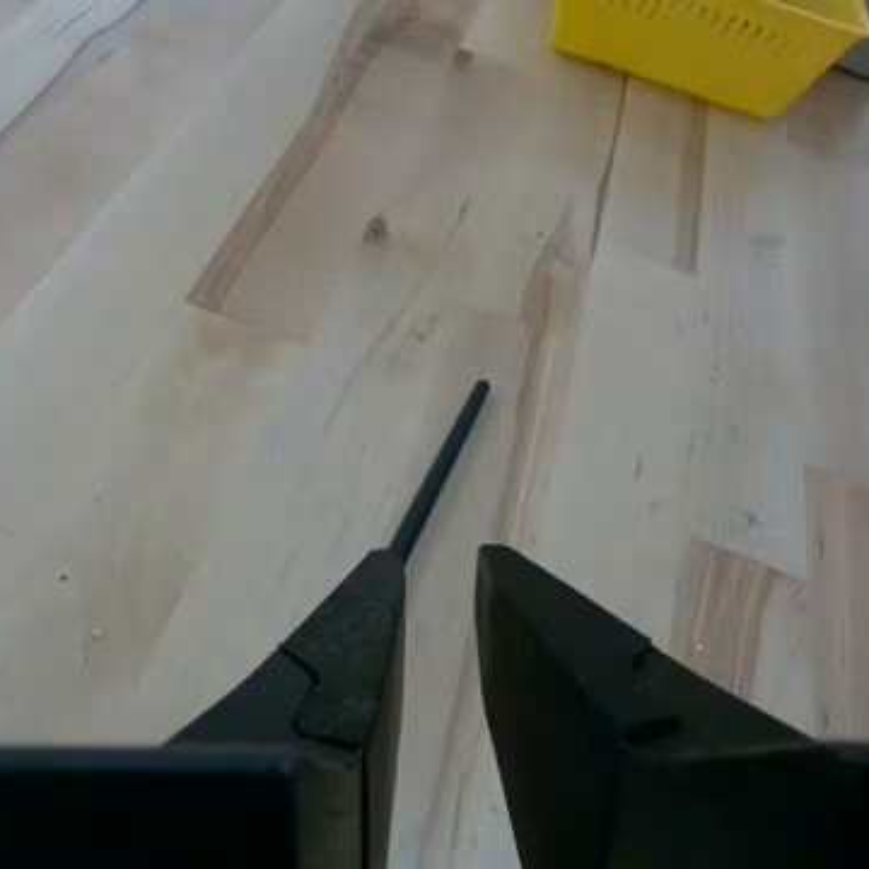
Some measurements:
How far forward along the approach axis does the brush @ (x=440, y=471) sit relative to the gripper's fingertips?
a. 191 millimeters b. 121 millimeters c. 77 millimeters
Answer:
b
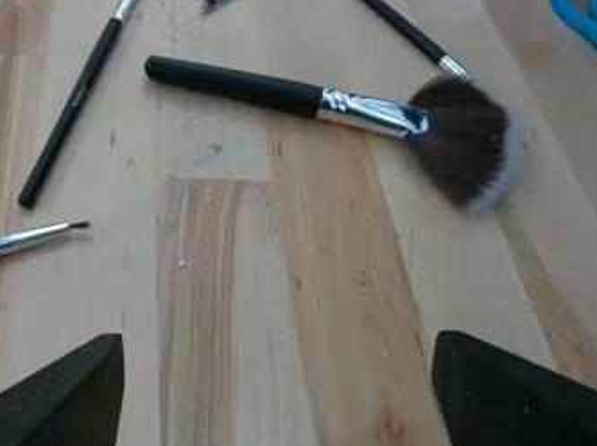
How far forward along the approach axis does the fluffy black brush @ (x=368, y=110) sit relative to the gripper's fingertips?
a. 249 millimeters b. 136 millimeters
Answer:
b
